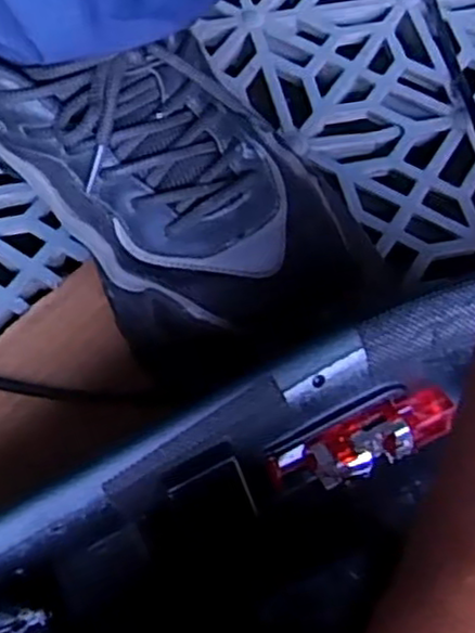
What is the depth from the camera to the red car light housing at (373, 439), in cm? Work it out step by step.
Opposite edges: (270, 481), (450, 396)
Real span parallel to the image plane ~ 6.6 cm
Span in the image = sqrt((450 - 270)**2 + (481 - 396)**2) = 199 px
Focal length ~ 770 px
Distance = focal length * real span / span in the image = 770 * 6.6 / 199 = 25.5 cm
